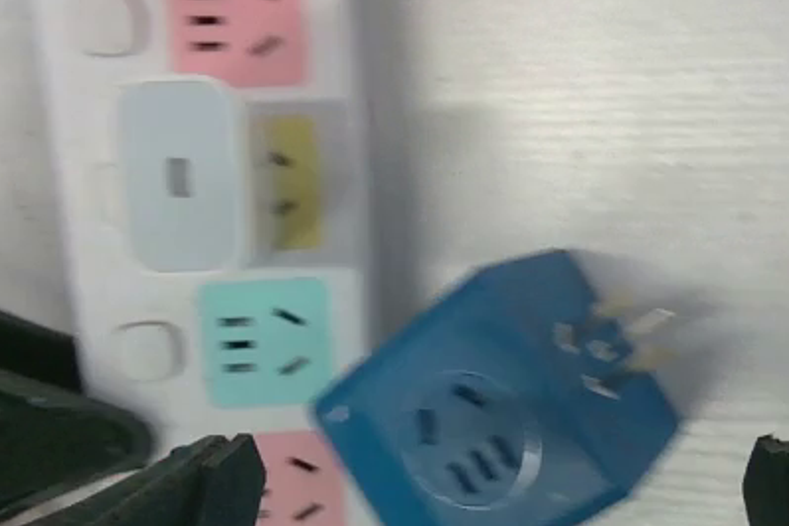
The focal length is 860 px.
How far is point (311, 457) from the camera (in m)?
0.239
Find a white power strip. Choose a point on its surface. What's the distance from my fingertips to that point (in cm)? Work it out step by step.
Where the fingertips would meet: at (498, 452), depth ≈ 14.9 cm
White power strip: at (210, 171), depth ≈ 18.3 cm
Forward = object depth - fingertip depth = 18.3 - 14.9 = 3.4 cm
Right of the fingertips ≈ -6.2 cm
Down from the fingertips ≈ -5.6 cm
Distance = √(forward² + right² + down²) = √(3.4² + (-6.2)² + (-5.6)²) = 9.0 cm
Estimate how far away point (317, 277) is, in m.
0.231
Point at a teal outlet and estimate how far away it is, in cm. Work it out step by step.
Pixel: (262, 317)
Opposite edges: (202, 347), (329, 339)
Apparent size = √((329 - 202)² + (347 - 339)²) = 127 px
Physical size ≈ 3.4 cm
Depth = focal length · physical size / apparent size = 860 · 3.4 / 127 = 23.0 cm
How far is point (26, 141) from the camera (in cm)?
30.8
